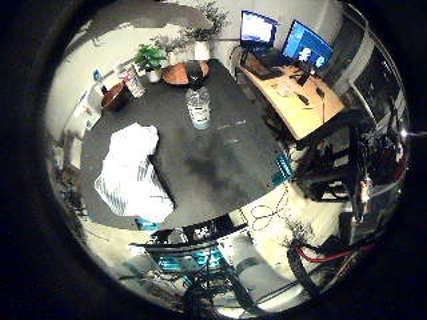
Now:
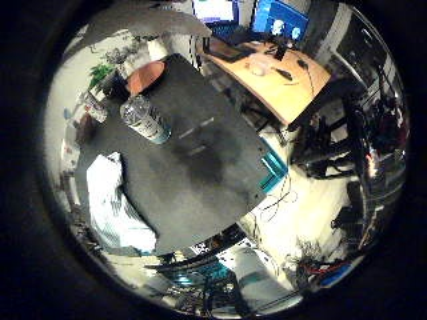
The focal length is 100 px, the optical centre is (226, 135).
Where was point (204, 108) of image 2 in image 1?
[239, 111]
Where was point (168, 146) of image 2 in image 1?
[205, 133]
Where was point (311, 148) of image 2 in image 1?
[313, 170]
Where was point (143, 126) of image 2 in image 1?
[201, 111]
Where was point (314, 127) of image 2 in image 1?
[320, 151]
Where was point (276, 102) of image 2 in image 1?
[293, 120]
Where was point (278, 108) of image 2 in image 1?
[293, 124]
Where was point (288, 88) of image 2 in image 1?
[304, 111]
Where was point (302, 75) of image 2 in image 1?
[318, 102]
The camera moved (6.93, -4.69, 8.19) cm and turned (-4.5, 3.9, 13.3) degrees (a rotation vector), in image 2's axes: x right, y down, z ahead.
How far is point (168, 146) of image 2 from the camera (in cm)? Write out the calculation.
In image 1: (205, 133)
Lens distortion: too large to triangulate
Estimated depth ≈ 26.8 cm
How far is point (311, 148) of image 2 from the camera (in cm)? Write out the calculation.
In image 1: (313, 170)
Lens distortion: too large to triangulate
Estimated depth ≈ 89.6 cm
